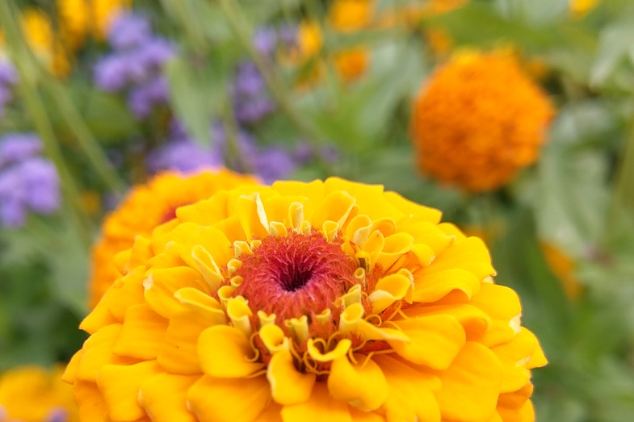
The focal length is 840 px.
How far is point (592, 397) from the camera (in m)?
0.242
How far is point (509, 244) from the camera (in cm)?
26.8
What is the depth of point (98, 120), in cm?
28.2
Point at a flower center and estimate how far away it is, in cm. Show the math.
Pixel: (295, 276)
Endpoints: (240, 283), (354, 267)
Span in pixels = √((354 - 240)² + (283 - 267)²) = 115 px
True span ≈ 1.6 cm
Distance from the camera = focal length × true span / span in pixels = 840 × 1.6 / 115 = 11.7 cm
